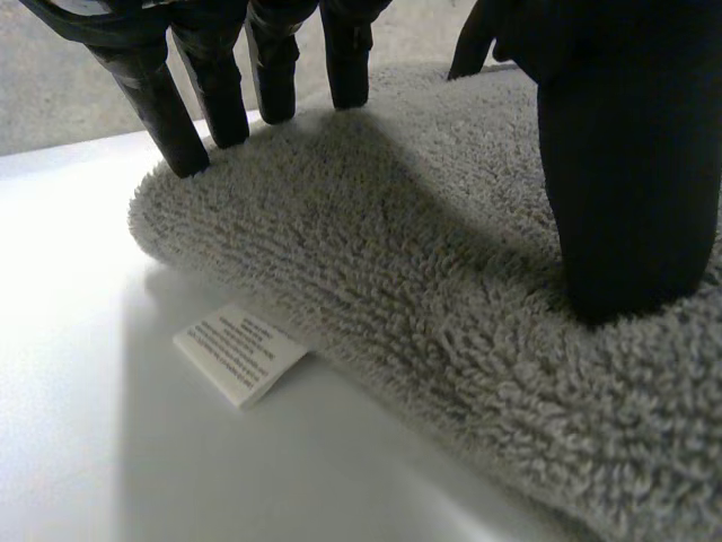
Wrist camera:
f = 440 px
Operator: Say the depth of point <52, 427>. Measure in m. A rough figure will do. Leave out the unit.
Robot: 0.19
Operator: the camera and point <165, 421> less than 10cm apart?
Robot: no
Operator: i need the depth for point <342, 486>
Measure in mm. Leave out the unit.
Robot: 166
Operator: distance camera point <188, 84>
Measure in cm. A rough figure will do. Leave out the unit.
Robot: 56
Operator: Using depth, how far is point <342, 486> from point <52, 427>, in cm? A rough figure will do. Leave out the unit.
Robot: 13
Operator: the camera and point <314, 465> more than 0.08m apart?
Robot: yes
